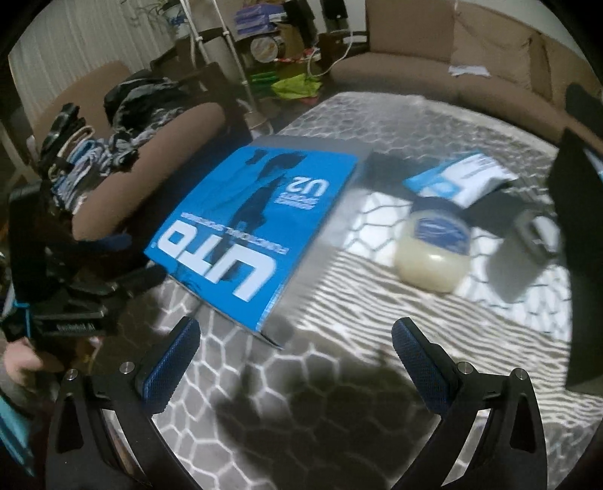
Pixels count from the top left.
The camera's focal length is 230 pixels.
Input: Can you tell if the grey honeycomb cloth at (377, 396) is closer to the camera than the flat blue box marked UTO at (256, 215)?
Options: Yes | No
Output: Yes
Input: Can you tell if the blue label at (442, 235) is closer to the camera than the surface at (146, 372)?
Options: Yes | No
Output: No
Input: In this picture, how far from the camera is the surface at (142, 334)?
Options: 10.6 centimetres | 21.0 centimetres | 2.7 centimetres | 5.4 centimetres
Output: 21.0 centimetres
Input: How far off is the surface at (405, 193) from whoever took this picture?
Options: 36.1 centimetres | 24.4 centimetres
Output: 24.4 centimetres
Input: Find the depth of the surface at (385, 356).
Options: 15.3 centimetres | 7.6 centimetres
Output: 15.3 centimetres
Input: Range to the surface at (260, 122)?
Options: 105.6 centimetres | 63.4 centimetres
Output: 105.6 centimetres
